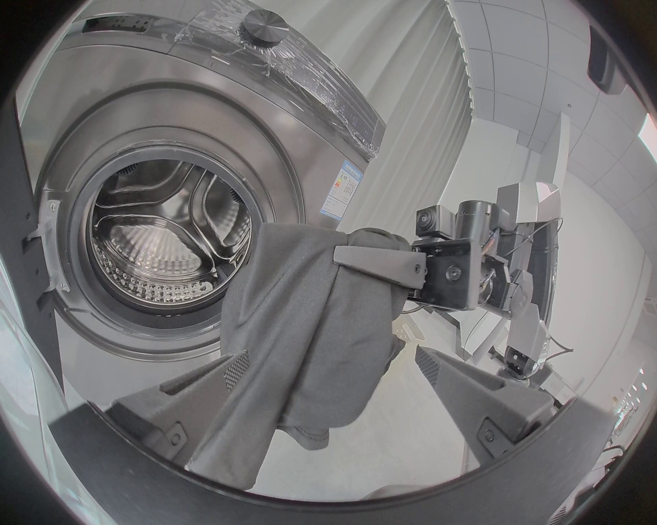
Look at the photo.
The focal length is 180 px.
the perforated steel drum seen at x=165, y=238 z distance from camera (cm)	39.0
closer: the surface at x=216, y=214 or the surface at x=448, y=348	surface at x=216, y=214
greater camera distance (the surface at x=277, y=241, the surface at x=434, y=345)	surface at x=434, y=345
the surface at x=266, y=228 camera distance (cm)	10.8
